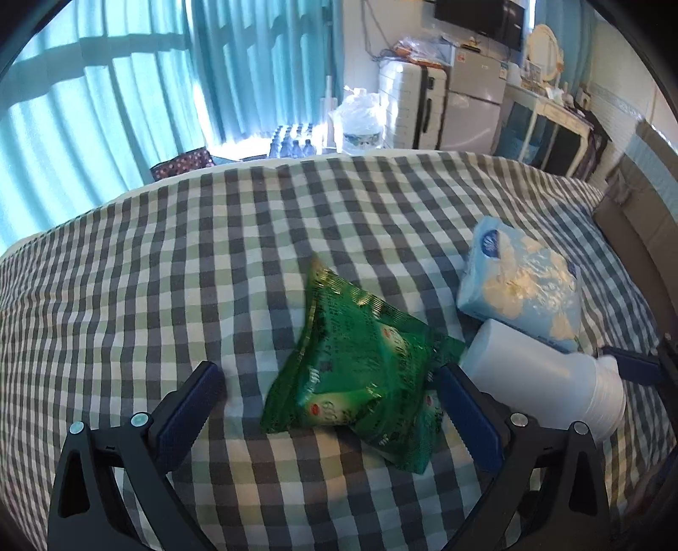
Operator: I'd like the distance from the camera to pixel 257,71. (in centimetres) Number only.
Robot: 116.8
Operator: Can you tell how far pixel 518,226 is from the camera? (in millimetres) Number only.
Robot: 159
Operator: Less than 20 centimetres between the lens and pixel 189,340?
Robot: Yes.
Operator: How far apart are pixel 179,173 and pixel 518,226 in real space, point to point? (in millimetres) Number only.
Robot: 1404
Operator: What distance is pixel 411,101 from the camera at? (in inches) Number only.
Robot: 40.9
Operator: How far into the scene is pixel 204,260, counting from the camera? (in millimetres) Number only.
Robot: 142
